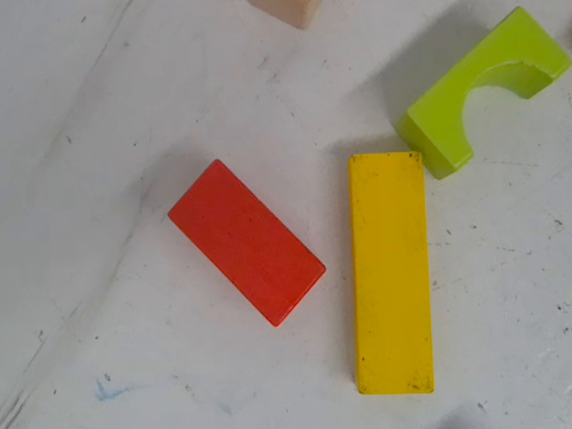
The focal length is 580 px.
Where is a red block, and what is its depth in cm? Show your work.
Location: (247, 243)
Edge pixels: (191, 187), (301, 298)
Apparent size = √((301 - 191)² + (298 - 187)²) = 156 px
Real size ≈ 5.8 cm
Depth = focal length × real size / apparent size = 580 × 5.8 / 156 = 21.6 cm
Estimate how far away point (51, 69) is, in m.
0.262
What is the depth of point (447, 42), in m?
0.255
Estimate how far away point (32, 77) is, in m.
0.262
